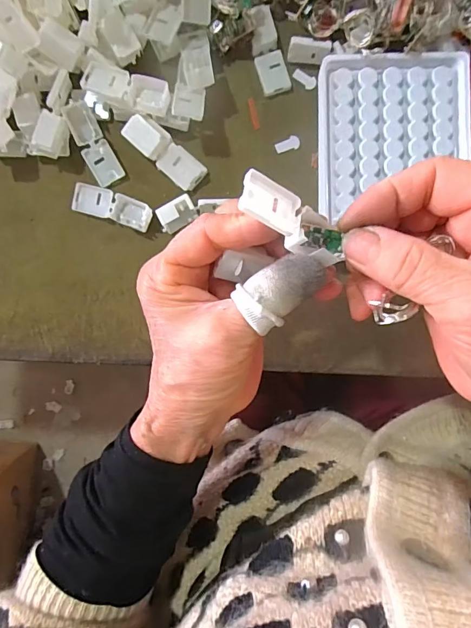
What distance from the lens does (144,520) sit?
0.235 metres

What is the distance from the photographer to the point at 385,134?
269 millimetres

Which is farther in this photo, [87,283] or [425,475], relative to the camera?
[87,283]

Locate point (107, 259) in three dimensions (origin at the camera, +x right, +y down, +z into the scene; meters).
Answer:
(-0.091, -0.039, 0.293)

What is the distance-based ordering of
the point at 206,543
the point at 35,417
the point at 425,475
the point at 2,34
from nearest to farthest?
the point at 425,475, the point at 2,34, the point at 206,543, the point at 35,417

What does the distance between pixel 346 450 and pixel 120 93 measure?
0.292m

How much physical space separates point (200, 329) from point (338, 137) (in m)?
0.167

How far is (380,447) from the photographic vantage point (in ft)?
0.999

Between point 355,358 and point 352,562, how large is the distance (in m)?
0.131

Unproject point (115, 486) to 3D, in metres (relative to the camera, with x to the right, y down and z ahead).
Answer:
(-0.068, 0.098, 0.235)

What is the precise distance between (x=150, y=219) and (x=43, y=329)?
11.0 cm

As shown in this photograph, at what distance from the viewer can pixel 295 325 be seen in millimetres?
295

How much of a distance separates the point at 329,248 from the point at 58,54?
0.719ft

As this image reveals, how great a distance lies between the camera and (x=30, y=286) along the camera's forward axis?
11.62 inches

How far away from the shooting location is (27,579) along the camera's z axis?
262 mm

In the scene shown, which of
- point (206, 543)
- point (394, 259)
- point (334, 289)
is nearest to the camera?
point (394, 259)

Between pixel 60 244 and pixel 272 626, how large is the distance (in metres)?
0.258

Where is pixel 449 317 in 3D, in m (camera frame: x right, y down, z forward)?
(0.078, 0.001, 0.151)

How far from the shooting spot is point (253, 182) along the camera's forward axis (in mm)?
170

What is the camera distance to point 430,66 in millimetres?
267

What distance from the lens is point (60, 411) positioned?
1.023 metres

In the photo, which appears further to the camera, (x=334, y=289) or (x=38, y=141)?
(x=38, y=141)

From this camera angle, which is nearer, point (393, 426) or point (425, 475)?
point (425, 475)
